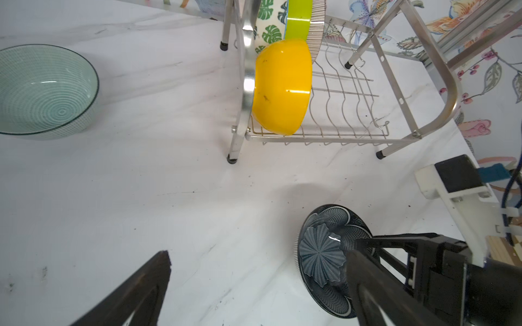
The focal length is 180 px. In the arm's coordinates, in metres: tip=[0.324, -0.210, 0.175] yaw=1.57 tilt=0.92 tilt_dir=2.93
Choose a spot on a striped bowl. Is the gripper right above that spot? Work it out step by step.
Striped bowl: pixel (317, 34)
Where the gripper would land: (224, 254)
Offset right in the picture ~ 0.101 m
Offset up in the picture ~ 0.264 m
Picture right, in the arm's axes = (cos(yaw), sin(yaw)) = (cos(1.57), sin(1.57)) = (0.001, 1.000)
Picture up, in the arm's axes = (-sin(yaw), cos(yaw)) = (-1.000, 0.001)
Move = offset right * picture right + offset up * picture up = 0.101 * (0.001, 1.000) + 0.264 * (-1.000, 0.001) = (-0.264, 0.101) m
Goal = tip + move = (0.324, -0.210) + (-0.264, 0.101) = (0.060, -0.109) m
Distance to move = sqrt((-0.264)**2 + 0.101**2) = 0.283 m
Lined up (within 0.02 m)? 0.283 >= 0.02, so no
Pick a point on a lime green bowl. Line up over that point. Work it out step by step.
Lime green bowl: pixel (298, 17)
Where the gripper would land: (224, 254)
Offset right in the picture ~ 0.067 m
Offset up in the picture ~ 0.270 m
Picture right, in the arm's axes = (cos(yaw), sin(yaw)) = (cos(1.57), sin(1.57)) = (0.001, 1.000)
Picture up, in the arm's axes = (-sin(yaw), cos(yaw)) = (-1.000, 0.001)
Move = offset right * picture right + offset up * picture up = 0.067 * (0.001, 1.000) + 0.270 * (-1.000, 0.001) = (-0.270, 0.067) m
Goal = tip + move = (0.324, -0.210) + (-0.270, 0.067) = (0.054, -0.143) m
Distance to move = sqrt((-0.270)**2 + 0.067**2) = 0.278 m
Lined up to begin with (within 0.02 m)? 0.278 >= 0.02, so no
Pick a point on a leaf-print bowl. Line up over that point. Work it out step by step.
Leaf-print bowl: pixel (268, 30)
Where the gripper would land: (224, 254)
Offset right in the picture ~ 0.030 m
Offset up in the picture ~ 0.253 m
Picture right, in the arm's axes = (cos(yaw), sin(yaw)) = (cos(1.57), sin(1.57)) = (0.001, 1.000)
Picture up, in the arm's axes = (-sin(yaw), cos(yaw)) = (-1.000, 0.001)
Move = offset right * picture right + offset up * picture up = 0.030 * (0.001, 1.000) + 0.253 * (-1.000, 0.001) = (-0.253, 0.030) m
Goal = tip + move = (0.324, -0.210) + (-0.253, 0.030) = (0.071, -0.180) m
Distance to move = sqrt((-0.253)**2 + 0.030**2) = 0.255 m
Lined up to begin with (within 0.02 m)? 0.255 >= 0.02, so no
